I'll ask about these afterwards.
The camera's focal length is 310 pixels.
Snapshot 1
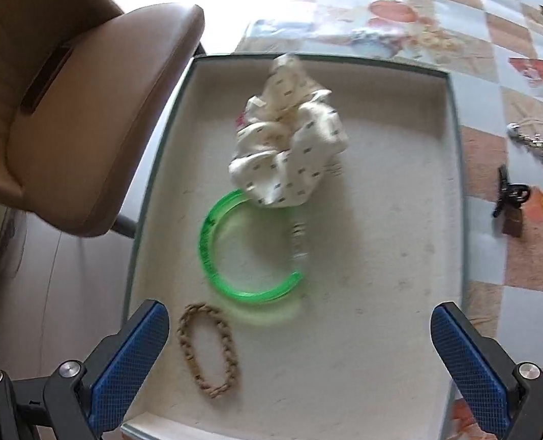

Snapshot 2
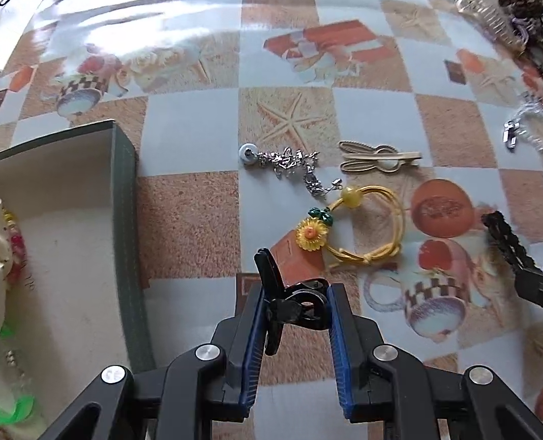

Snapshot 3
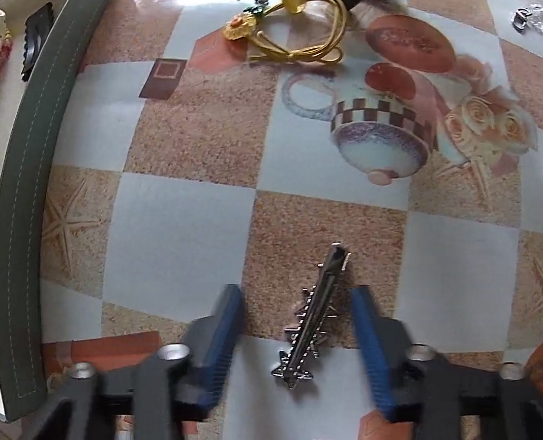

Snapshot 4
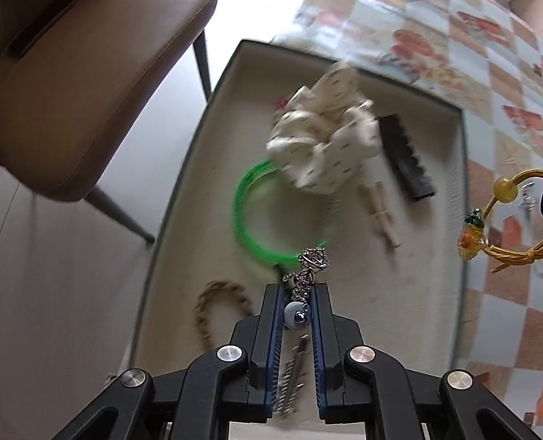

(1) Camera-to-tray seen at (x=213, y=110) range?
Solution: 21.9 centimeters
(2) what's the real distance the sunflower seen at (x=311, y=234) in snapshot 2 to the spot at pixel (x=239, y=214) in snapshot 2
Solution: 4.4 centimeters
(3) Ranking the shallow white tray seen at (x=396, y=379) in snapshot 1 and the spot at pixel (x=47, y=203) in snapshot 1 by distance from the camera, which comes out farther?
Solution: The spot at pixel (x=47, y=203) in snapshot 1
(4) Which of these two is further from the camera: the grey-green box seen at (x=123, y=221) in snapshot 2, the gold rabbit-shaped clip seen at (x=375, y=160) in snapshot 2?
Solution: The gold rabbit-shaped clip
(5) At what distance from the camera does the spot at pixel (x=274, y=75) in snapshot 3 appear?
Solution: 14.0 centimeters
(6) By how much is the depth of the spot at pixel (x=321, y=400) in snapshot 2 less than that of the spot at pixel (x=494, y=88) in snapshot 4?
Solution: 14.2 centimeters
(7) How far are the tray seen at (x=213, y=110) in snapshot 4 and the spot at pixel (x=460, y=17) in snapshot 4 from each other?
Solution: 40.4 centimeters
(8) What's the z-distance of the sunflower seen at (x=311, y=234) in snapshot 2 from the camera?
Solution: 17.5 centimeters
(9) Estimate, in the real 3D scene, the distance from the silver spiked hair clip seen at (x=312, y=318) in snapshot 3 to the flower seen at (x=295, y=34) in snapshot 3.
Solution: 13.9 centimeters
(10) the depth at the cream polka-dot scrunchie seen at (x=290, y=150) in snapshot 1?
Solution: 18.2 centimeters
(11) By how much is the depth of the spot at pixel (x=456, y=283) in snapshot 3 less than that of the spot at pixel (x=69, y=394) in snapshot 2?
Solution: 2.4 centimeters
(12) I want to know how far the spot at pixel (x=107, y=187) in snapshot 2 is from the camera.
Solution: 18.0 centimeters
